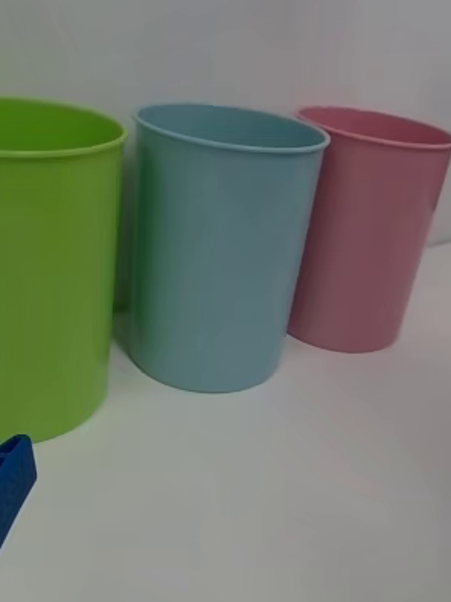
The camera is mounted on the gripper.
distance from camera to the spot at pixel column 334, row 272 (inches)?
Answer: Roughly 22.9in.
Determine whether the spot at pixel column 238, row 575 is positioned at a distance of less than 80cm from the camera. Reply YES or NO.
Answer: YES.
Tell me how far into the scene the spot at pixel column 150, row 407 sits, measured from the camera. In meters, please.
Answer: Roughly 0.502m.
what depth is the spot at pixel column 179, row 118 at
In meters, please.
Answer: Roughly 0.560m.
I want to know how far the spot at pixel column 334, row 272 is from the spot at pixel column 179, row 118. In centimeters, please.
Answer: Roughly 20.9cm.
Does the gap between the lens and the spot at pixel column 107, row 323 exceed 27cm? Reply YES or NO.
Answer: YES.
